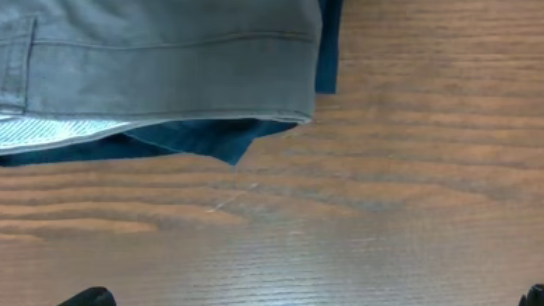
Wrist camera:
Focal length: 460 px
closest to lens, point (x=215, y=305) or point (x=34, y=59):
point (x=34, y=59)
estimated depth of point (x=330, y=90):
29.5 cm
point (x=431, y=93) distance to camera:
29.9 cm
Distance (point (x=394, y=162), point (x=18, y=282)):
26.0 cm
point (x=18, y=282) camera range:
31.6 cm
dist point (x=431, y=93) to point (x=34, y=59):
23.0 cm
